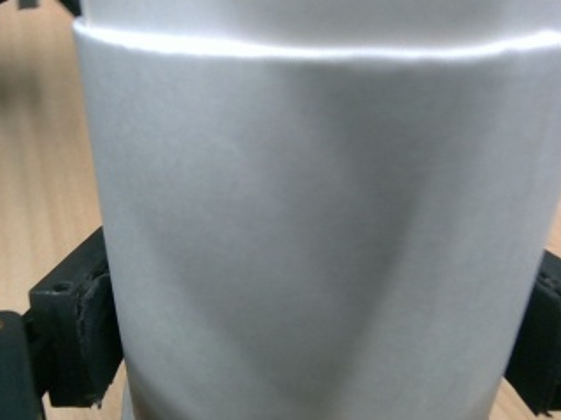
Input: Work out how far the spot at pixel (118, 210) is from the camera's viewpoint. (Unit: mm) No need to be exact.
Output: 53 mm
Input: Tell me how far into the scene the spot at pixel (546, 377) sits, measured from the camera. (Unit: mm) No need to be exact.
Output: 72 mm
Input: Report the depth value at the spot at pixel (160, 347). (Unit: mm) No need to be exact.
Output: 59 mm
